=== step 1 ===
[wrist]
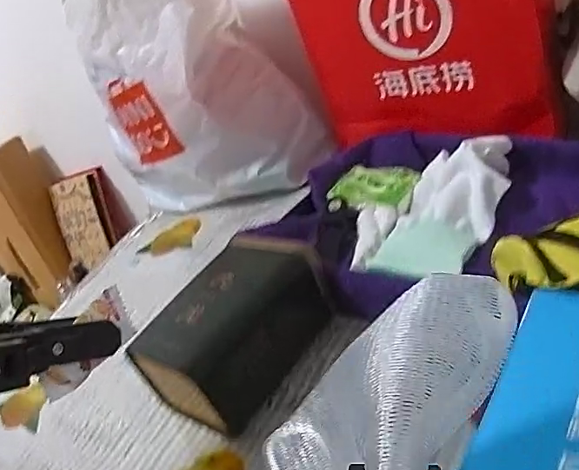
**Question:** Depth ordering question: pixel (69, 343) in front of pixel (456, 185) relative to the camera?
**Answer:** Yep.

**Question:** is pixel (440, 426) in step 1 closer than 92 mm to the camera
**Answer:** Nope.

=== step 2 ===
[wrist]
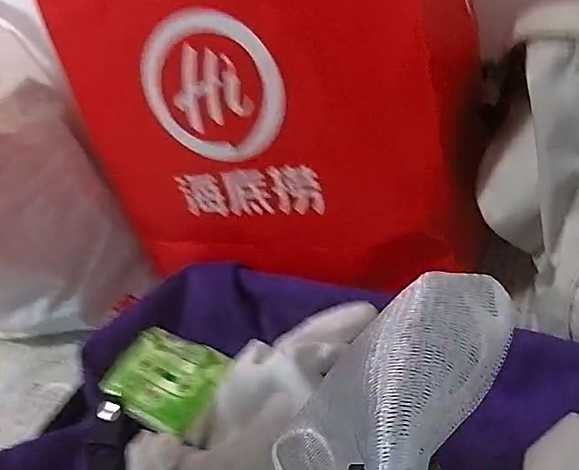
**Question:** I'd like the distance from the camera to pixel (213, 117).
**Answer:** About 285 mm.

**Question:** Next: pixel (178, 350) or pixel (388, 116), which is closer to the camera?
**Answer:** Pixel (388, 116).

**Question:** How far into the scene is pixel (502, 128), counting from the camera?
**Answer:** About 268 mm.

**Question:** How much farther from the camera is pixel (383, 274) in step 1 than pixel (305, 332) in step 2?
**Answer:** 86 mm.

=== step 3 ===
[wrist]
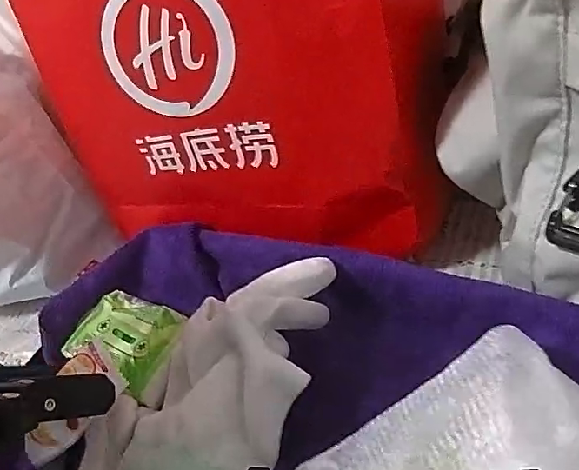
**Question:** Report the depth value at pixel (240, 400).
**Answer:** About 226 mm.

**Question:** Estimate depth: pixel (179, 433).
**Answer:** About 229 mm.

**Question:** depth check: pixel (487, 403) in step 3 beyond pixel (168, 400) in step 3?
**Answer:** Nope.

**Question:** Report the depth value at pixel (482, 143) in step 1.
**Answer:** About 412 mm.

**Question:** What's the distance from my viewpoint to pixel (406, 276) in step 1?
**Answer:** About 325 mm.

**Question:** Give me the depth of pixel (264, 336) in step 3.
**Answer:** About 230 mm.

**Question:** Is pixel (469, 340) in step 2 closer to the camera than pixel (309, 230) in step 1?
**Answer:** Yep.

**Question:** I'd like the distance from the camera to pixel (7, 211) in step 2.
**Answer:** About 343 mm.

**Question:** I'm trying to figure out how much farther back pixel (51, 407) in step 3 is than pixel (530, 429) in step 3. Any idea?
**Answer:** About 56 mm.

